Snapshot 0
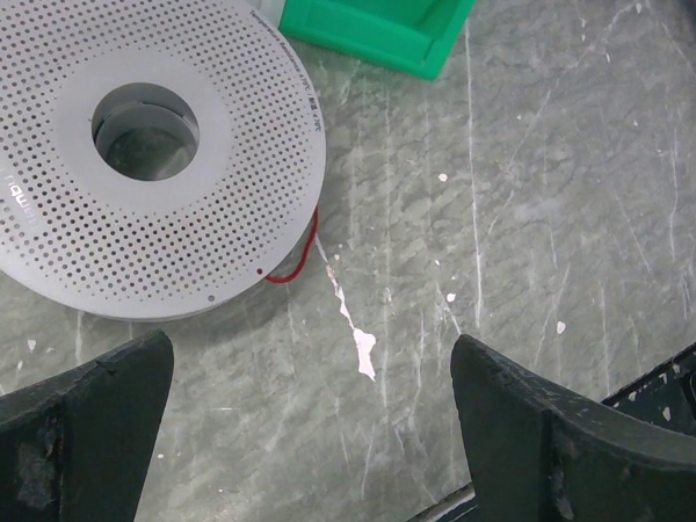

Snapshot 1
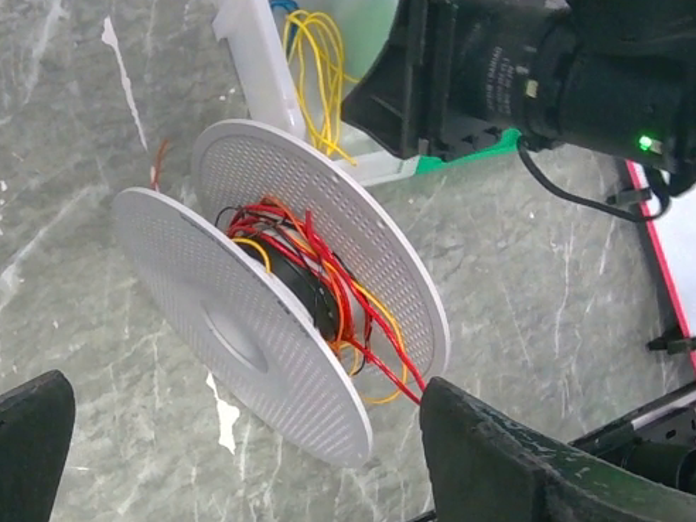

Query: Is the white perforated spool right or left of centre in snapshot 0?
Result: Left
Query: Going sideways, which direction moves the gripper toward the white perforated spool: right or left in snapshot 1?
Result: Left
